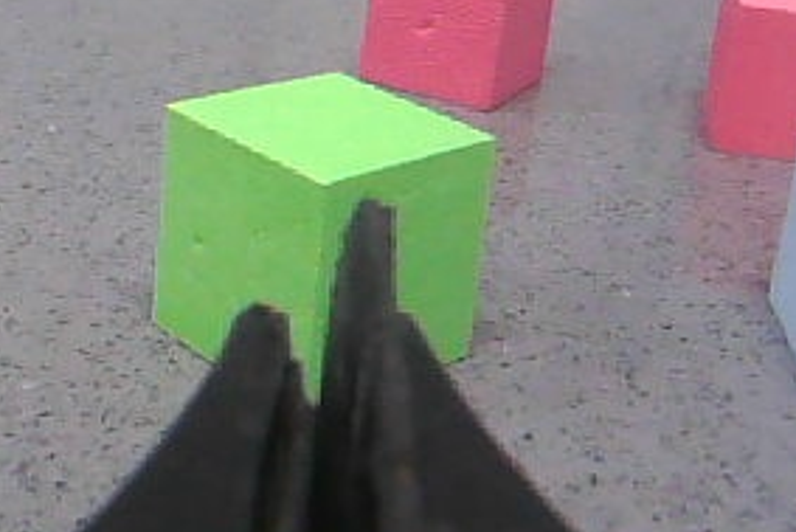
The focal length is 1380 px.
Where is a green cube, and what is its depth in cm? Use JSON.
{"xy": [271, 164], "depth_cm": 31.7}
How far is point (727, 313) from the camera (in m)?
0.40
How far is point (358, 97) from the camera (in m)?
0.36
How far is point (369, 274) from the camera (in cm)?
12.0
